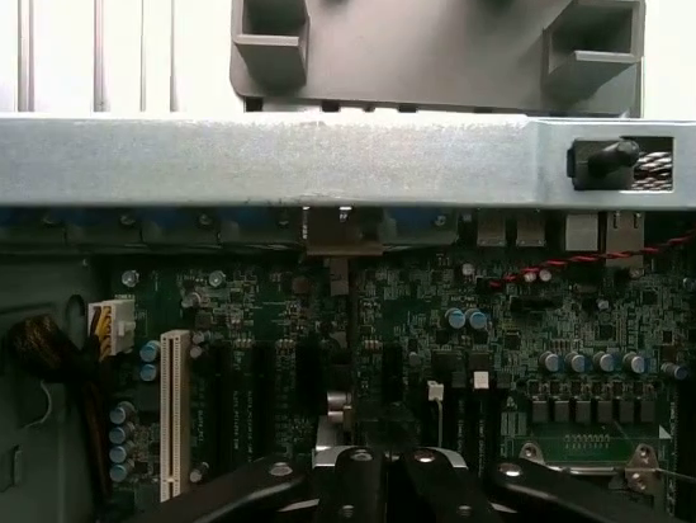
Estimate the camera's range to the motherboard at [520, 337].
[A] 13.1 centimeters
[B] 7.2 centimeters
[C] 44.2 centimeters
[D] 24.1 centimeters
[D]
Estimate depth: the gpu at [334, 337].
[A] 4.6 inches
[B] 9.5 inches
[B]
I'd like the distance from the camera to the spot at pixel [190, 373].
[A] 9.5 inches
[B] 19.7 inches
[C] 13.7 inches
[A]
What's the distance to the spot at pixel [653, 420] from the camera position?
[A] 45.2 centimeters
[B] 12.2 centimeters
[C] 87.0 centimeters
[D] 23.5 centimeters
[D]
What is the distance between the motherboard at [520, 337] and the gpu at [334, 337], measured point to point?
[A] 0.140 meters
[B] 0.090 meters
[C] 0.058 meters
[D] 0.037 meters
[B]
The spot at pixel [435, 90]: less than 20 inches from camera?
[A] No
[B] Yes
[B]
